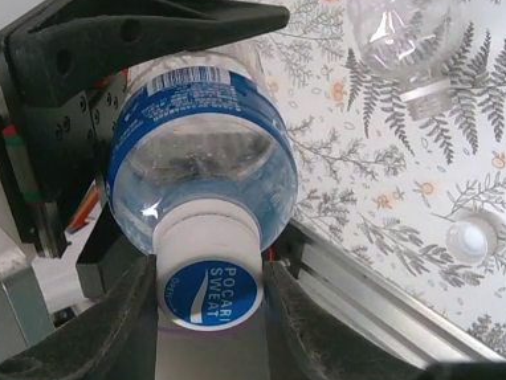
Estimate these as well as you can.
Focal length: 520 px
<question>I'm trying to figure out which is smaller in real life, the white bottle cap at (208,236) or the Pocari Sweat bottle. Which is it?</question>
<answer>The white bottle cap.</answer>
<question>what move in the camera's directions, left/right, up/down and forward/back, gets the white bottle cap at (208,236) to where the Pocari Sweat bottle at (203,183) is?</question>
<answer>0.1 inches to the left, then 0.6 inches up, then 0.8 inches forward.</answer>
